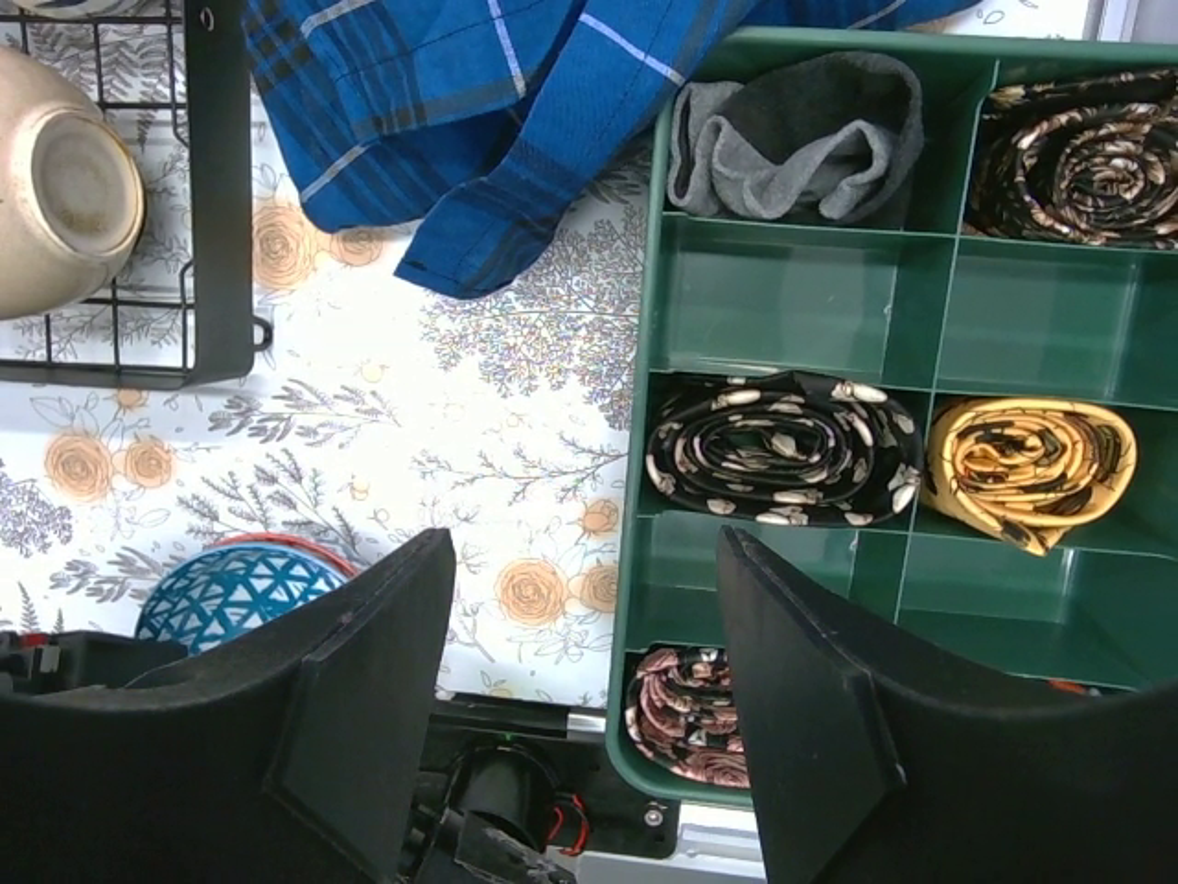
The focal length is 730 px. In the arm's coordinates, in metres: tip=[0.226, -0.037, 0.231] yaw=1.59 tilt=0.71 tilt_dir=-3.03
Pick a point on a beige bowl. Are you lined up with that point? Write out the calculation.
Beige bowl: at (65, 175)
Spot straight below the gripper: (623, 415)
Gap right in the picture ≈ -0.220 m
Gap up in the picture ≈ 0.104 m
Picture right, in the arm's axes = (cos(yaw), sin(yaw)) = (cos(1.59), sin(1.59)) = (-0.019, 1.000)
Picture up, in the arm's axes = (-sin(yaw), cos(yaw)) = (-1.000, -0.019)
Move = gap right × picture right + gap up × picture up = -0.220 × (-0.019, 1.000) + 0.104 × (-1.000, -0.019) = (-0.100, -0.222) m
New position = tip + move = (0.226, -0.037) + (-0.100, -0.222) = (0.126, -0.259) m
Distance to move = √((-0.100)² + (-0.222)²) = 0.243 m
Lined up (within 0.02 m)? 0.243 ≥ 0.02, so no
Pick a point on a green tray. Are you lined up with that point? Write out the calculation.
Green tray: at (792, 295)
Spot straight below the gripper: (623, 415)
Gap right in the picture ≈ 0.080 m
Gap up in the picture ≈ 0.058 m
Picture right, in the arm's axes = (cos(yaw), sin(yaw)) = (cos(1.59), sin(1.59)) = (-0.019, 1.000)
Picture up, in the arm's axes = (-sin(yaw), cos(yaw)) = (-1.000, -0.019)
Move = gap right × picture right + gap up × picture up = 0.080 × (-0.019, 1.000) + 0.058 × (-1.000, -0.019) = (-0.060, 0.079) m
New position = tip + move = (0.226, -0.037) + (-0.060, 0.079) = (0.166, 0.042) m
Distance to move = √((-0.060)² + 0.079²) = 0.099 m
Lined up (within 0.02 m)? 0.099 ≥ 0.02, so no
